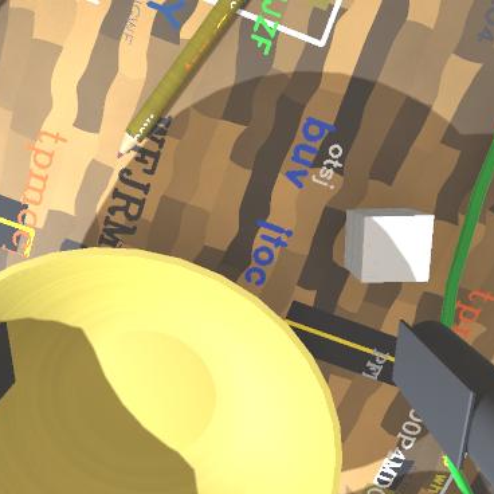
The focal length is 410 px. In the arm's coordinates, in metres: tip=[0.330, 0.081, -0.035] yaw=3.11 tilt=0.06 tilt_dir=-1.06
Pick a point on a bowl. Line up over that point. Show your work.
Bowl: pixel (138, 398)
Where the gripper would land: (214, 282)
Gap right in the picture ≈ -0.045 m
Gap up in the picture ≈ -0.081 m
Picture right, in the arm's axes = (cos(yaw), sin(yaw)) = (cos(3.11), sin(3.11)) = (-1.000, 0.032)
Picture up, in the arm's axes = (-sin(yaw), cos(yaw)) = (-0.032, -1.000)
Move = gap right * picture right + gap up * picture up = -0.045 * (-1.000, 0.032) + (-0.081) * (-0.032, -1.000) = (0.048, 0.080) m
Goal = tip + move = (0.330, 0.081) + (0.048, 0.080) = (0.378, 0.161) m
Length of the move = sqrt(0.048^2 + 0.080^2) = 0.093 m
Lined up before the move (within 0.02 m)? 0.093 >= 0.02, so no
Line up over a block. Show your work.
Block: pixel (388, 244)
Where the gripper would land: (214, 282)
Gap right in the picture ≈ 0.077 m
Gap up in the picture ≈ 0.012 m
Picture right, in the arm's axes = (cos(yaw), sin(yaw)) = (cos(3.11), sin(3.11)) = (-1.000, 0.032)
Picture up, in the arm's axes = (-sin(yaw), cos(yaw)) = (-0.032, -1.000)
Move = gap right * picture right + gap up * picture up = 0.077 * (-1.000, 0.032) + 0.012 * (-0.032, -1.000) = (-0.077, -0.010) m
Goal = tip + move = (0.330, 0.081) + (-0.077, -0.010) = (0.253, 0.071) m
Length of the move = sqrt((-0.077)^2 + (-0.010)^2) = 0.078 m
Lined up before the move (within 0.02 m)? 0.078 >= 0.02, so no
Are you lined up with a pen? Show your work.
Pen: pixel (179, 73)
Where the gripper would land: (214, 282)
Gap right in the picture ≈ -0.018 m
Gap up in the picture ≈ 0.088 m
Picture right, in the arm's axes = (cos(yaw), sin(yaw)) = (cos(3.11), sin(3.11)) = (-1.000, 0.032)
Picture up, in the arm's axes = (-sin(yaw), cos(yaw)) = (-0.032, -1.000)
Move = gap right * picture right + gap up * picture up = -0.018 * (-1.000, 0.032) + 0.088 * (-0.032, -1.000) = (0.015, -0.089) m
Goal = tip + move = (0.330, 0.081) + (0.015, -0.089) = (0.345, -0.008) m
Length of the move = sqrt(0.015^2 + (-0.089)^2) = 0.090 m
Lined up (within 0.02 m)? 0.090 >= 0.02, so no
